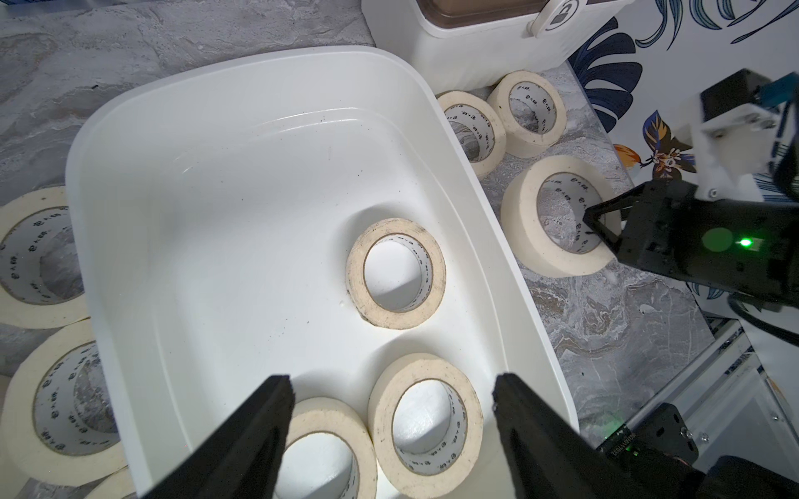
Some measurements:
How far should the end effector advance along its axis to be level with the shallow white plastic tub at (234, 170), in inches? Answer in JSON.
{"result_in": 10.0}
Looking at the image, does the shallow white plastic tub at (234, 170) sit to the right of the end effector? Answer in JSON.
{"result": false}
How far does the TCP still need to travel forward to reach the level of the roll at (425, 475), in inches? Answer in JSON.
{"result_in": 3.1}
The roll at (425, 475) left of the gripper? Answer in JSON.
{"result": false}
